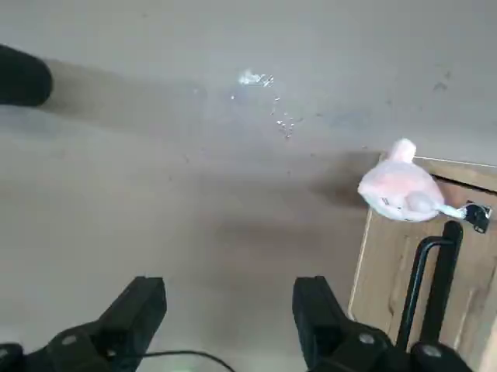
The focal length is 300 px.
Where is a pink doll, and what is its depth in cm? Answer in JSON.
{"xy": [401, 190], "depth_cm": 32.9}
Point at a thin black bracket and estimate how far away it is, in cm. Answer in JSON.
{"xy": [446, 277], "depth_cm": 33.0}
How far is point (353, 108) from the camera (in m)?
0.545
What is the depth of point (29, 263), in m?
0.634
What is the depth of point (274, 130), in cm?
55.9
